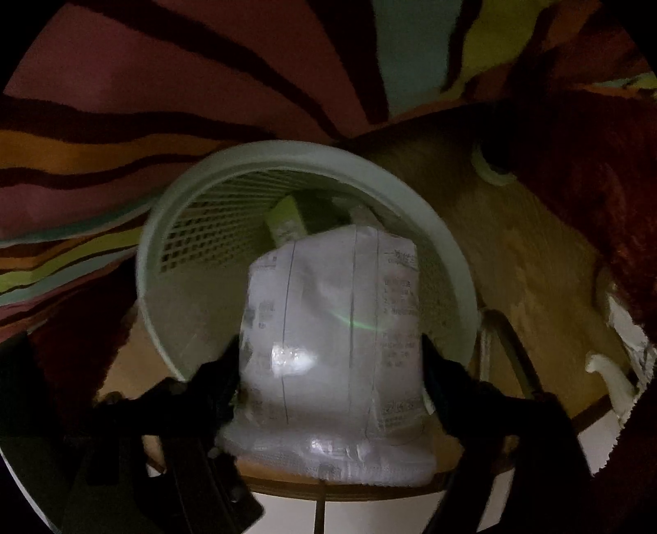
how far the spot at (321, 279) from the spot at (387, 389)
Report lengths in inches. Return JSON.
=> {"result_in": 1.7}
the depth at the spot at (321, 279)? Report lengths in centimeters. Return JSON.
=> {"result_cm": 8.6}
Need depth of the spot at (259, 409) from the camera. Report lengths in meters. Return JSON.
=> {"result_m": 0.076}
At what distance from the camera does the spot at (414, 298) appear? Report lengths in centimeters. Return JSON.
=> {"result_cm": 8.7}
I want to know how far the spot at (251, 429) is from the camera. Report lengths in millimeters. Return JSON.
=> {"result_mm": 72}
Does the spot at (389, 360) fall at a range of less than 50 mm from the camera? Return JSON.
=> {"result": false}
